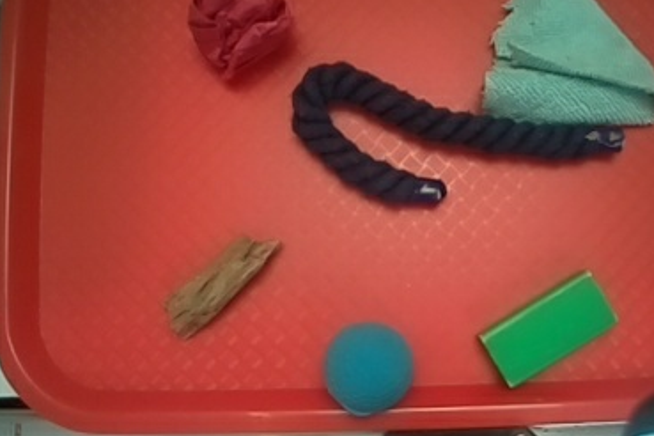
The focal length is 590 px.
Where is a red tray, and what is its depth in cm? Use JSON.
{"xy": [89, 54], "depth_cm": 29.4}
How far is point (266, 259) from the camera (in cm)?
28.2
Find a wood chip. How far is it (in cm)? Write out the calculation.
Position in the image: (224, 286)
Opposite edges: (171, 328), (257, 241)
Size in pixels = sqrt((257 - 171)^2 + (328 - 241)^2) = 122 px
Physical size: about 6.0 cm
Distance from the camera = focal length * physical size / size in pixels = 590 * 6.0 / 122 = 29.0 cm
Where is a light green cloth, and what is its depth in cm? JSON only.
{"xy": [569, 61], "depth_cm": 27.9}
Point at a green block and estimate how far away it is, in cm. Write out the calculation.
Position in the image: (548, 328)
Opposite edges: (495, 364), (606, 294)
Size in pixels = sqrt((606 - 495)^2 + (364 - 294)^2) = 131 px
Physical size: about 6.3 cm
Distance from the camera = focal length * physical size / size in pixels = 590 * 6.3 / 131 = 28.4 cm
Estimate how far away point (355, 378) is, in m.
0.26
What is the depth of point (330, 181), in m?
0.29
